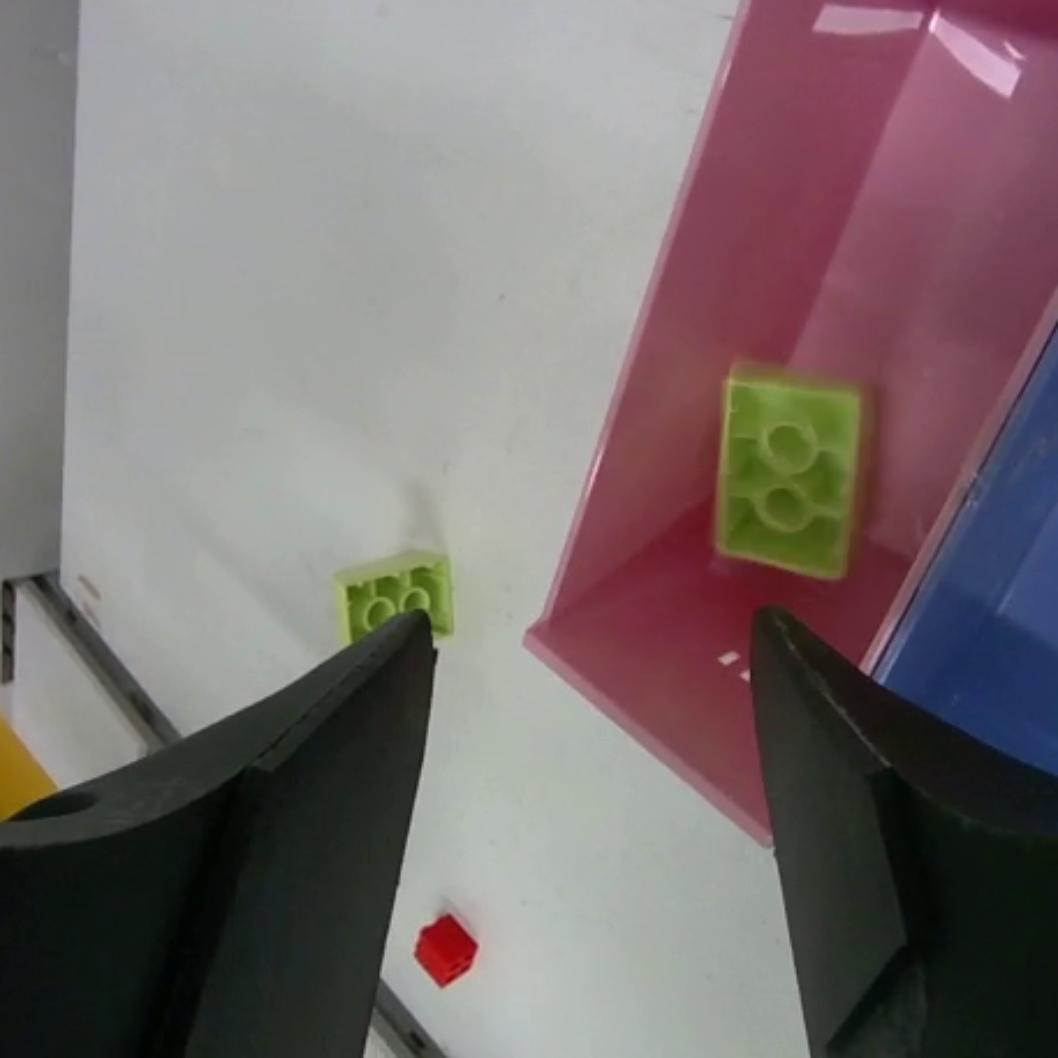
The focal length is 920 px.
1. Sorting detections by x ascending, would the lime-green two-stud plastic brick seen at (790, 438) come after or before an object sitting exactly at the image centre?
after
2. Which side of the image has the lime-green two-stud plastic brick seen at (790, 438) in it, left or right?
right
